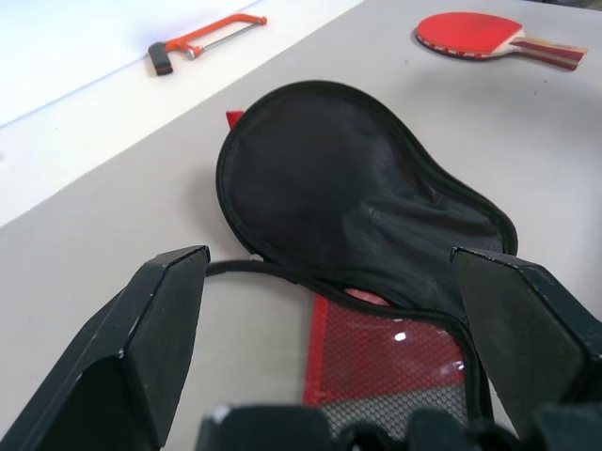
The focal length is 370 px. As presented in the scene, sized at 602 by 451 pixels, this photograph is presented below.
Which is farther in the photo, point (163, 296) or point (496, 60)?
point (496, 60)

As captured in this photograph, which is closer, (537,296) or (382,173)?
(537,296)

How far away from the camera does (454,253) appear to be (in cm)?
10.6

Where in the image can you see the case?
(347,187)

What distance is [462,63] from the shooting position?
56.1cm

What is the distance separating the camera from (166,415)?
71 millimetres

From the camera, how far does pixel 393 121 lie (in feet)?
1.127

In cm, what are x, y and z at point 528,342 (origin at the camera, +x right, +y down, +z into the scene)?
(4.4, 2.3, 7.2)

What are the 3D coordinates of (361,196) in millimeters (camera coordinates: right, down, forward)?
(54, -27, 333)

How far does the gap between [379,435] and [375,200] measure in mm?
288

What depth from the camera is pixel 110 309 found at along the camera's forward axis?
6.8cm

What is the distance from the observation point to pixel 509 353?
0.078 metres

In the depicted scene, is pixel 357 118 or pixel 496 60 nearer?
pixel 357 118

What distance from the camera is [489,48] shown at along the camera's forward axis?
0.557 metres

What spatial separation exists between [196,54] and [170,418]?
65.5 cm

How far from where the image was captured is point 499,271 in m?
0.082

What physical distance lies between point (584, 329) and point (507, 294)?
18 mm

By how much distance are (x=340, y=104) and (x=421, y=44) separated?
0.360m
